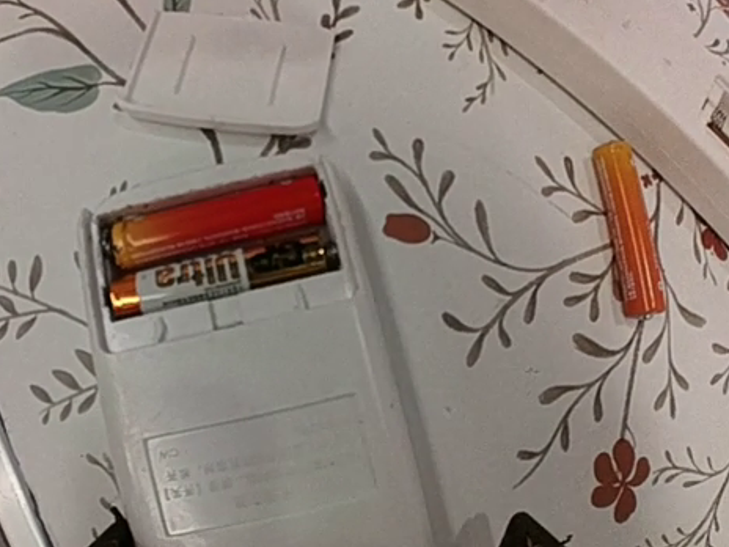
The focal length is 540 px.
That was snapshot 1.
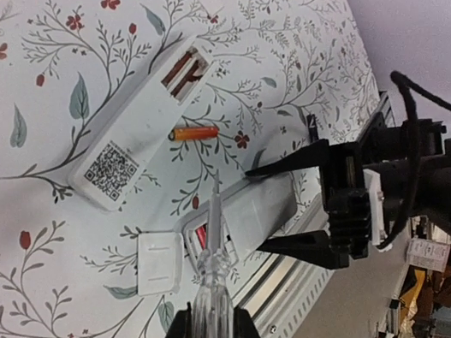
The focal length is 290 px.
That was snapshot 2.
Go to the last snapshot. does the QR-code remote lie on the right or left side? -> left
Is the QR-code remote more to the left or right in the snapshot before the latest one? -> right
